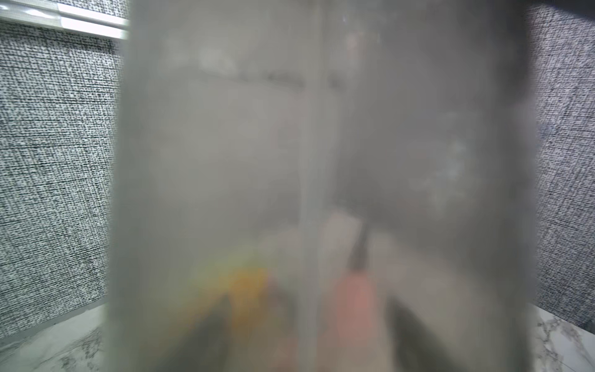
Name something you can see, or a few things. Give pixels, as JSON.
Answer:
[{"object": "smoky grey translucent spray bottle", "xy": [225, 161]}]

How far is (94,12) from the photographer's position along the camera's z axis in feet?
1.058

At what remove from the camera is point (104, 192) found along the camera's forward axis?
1.343 ft

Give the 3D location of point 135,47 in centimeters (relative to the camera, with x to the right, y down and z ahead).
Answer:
(-28.5, -22.6, 35.2)

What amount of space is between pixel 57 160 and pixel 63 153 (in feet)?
0.047

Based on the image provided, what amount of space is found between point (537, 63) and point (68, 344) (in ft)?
3.402

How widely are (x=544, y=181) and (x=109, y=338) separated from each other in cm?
100.4

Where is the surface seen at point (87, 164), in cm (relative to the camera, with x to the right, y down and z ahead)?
(-40.3, -4.4, 38.6)

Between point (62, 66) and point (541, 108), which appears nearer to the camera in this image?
point (62, 66)

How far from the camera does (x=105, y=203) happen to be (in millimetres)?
414

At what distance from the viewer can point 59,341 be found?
338mm

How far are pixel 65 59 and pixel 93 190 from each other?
0.692 feet

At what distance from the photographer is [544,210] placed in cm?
55.3

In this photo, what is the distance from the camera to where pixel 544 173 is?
1.783 feet

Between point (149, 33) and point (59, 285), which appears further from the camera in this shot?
point (59, 285)

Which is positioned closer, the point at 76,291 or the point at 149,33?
the point at 149,33

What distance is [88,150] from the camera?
38.2 cm

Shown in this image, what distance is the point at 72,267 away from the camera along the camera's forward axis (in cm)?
40.8
